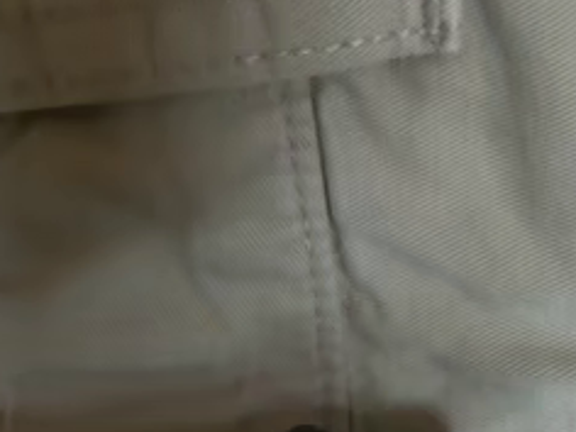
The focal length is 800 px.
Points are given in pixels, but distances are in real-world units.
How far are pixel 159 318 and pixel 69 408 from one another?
0.016 metres

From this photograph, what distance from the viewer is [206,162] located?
0.091 meters

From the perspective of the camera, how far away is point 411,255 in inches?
3.56

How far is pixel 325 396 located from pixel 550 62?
0.047 m

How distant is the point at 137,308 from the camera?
0.311 ft

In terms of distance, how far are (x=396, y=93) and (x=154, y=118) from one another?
0.027 metres

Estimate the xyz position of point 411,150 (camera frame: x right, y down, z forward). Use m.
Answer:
(0.014, -0.007, 0.088)

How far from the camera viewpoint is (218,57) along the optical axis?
8.5cm

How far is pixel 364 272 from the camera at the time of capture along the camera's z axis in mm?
91

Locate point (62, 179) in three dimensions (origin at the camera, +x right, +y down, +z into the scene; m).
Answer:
(-0.025, -0.004, 0.094)

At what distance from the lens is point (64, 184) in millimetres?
94

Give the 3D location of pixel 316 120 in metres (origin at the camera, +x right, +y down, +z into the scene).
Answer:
(0.003, -0.011, 0.089)

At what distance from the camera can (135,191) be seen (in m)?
0.093

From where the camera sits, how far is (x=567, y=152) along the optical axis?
87mm

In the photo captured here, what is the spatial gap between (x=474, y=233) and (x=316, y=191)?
1.9 cm

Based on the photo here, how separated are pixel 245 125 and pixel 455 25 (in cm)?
2.6

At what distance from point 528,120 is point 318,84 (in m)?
0.024

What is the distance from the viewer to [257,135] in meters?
0.089
